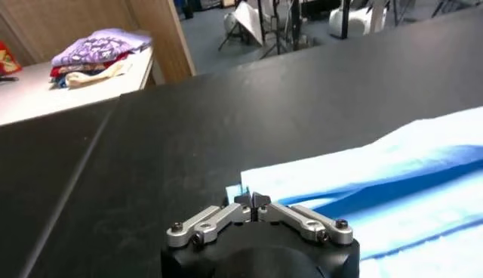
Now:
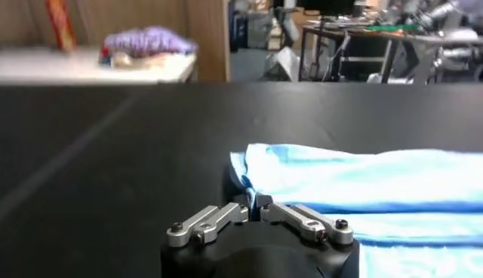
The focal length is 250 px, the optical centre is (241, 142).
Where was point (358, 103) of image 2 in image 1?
[318, 73]
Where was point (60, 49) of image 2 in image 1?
[5, 78]
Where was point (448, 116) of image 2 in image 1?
[400, 69]
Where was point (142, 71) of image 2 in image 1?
[100, 85]
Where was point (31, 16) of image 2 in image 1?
out of view
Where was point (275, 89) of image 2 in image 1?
[238, 76]
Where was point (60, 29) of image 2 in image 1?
out of view
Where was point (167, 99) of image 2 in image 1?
[136, 116]
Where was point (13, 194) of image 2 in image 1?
[29, 266]
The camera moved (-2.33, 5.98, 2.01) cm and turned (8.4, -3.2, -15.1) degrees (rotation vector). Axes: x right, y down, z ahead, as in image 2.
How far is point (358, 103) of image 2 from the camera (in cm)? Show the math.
Same point in image 1: (318, 73)
Lens distortion: small
With the camera's turn undone = (318, 73) rotated by (-8.4, 3.2, 15.1) degrees = (342, 134)
Parallax in y = 134 − 103 = 31 px
Pixels from centre = 134 − 142 = -8 px
Depth = (focal length × move down − pixels from centre × move ahead) / parallax = (250 × 5.98 − (-8) × 2.01) / 31 = (1495 − (-16.08)) / 31 = 1511.08 / 31 = 48.7 cm
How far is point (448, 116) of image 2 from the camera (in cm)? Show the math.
Same point in image 1: (400, 69)
Lens distortion: small
With the camera's turn undone = (400, 69) rotated by (-8.4, 3.2, 15.1) degrees = (426, 151)
Parallax in y = 151 − 116 = 35 px
Pixels from centre = 151 − 142 = 9 px
Depth = (focal length × move down − pixels from centre × move ahead) / parallax = (250 × 5.98 − 9 × 2.01) / 35 = (1495 − 18.09) / 35 = 1476.91 / 35 = 42.2 cm
